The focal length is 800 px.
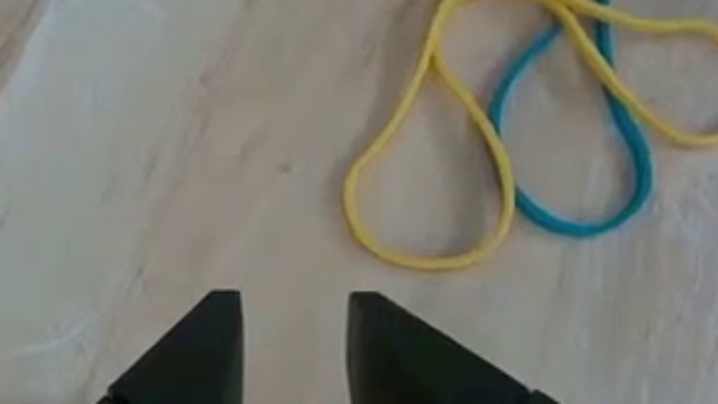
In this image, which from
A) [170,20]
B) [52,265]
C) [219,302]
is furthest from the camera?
[170,20]

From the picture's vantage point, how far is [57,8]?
0.182 m

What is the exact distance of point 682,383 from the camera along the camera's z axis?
186mm

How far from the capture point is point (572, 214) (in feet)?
0.631

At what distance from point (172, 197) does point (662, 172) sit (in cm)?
11.5

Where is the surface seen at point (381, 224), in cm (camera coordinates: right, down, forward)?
(0.4, 0.5, 18.3)

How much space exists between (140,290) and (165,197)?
2.2cm

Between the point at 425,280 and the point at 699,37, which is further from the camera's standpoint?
the point at 699,37

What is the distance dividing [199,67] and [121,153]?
0.092 feet

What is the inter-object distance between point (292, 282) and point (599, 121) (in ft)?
0.276

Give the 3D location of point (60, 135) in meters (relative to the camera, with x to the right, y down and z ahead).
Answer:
(-0.068, -0.015, 0.173)

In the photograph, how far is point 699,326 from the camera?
19.0cm

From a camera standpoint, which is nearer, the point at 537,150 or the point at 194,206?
the point at 194,206

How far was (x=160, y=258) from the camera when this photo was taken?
0.559 feet

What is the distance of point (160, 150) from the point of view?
6.98 inches

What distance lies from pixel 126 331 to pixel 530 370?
0.287 ft

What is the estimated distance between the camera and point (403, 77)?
19.4cm

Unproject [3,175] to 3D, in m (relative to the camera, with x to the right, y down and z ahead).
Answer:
(-0.079, -0.006, 0.168)

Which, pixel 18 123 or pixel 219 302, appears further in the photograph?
pixel 18 123

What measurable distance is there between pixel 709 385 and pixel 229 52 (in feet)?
0.428

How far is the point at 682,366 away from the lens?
0.613 ft

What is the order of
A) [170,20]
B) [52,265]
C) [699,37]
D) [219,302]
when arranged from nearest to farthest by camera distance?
1. [219,302]
2. [52,265]
3. [170,20]
4. [699,37]

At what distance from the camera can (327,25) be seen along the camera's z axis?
194mm
